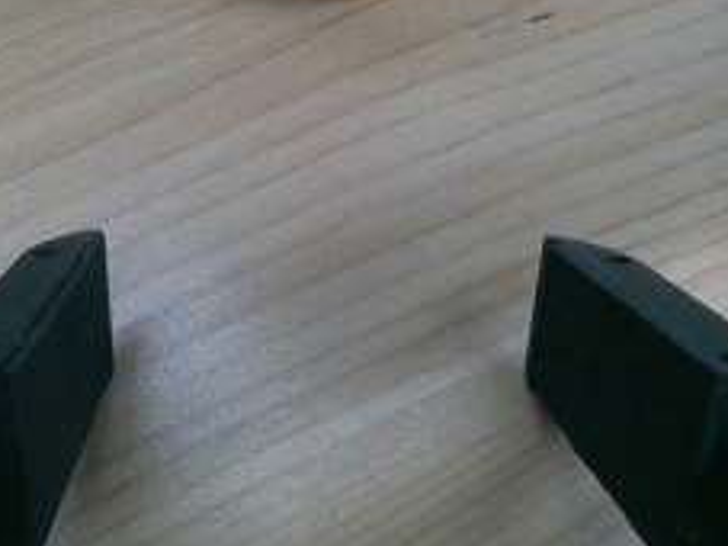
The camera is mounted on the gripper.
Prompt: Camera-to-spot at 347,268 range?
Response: About 117mm.

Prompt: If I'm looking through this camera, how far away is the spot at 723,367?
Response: 67mm or so.

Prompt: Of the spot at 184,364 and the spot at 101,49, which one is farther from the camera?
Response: The spot at 101,49 sits farther back.

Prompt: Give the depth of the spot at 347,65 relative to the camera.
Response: Approximately 138mm.

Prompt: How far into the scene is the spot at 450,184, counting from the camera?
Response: 128mm.

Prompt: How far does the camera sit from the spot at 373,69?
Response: 138mm or so.

